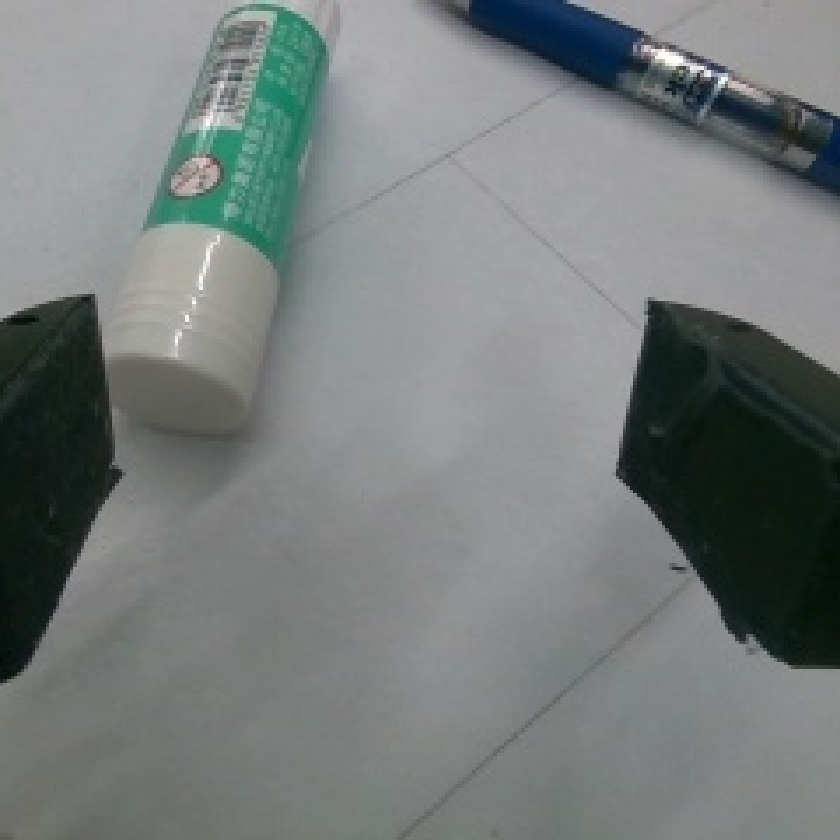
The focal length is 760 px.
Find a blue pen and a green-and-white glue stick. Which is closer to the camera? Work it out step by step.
Blue pen: pixel (768, 124), depth ≈ 15.4 cm
Green-and-white glue stick: pixel (222, 201), depth ≈ 12.5 cm
Depths: 12.5 < 15.4
Closer: green-and-white glue stick
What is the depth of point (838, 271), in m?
0.146
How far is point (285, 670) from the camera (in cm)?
11.5
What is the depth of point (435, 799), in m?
0.106
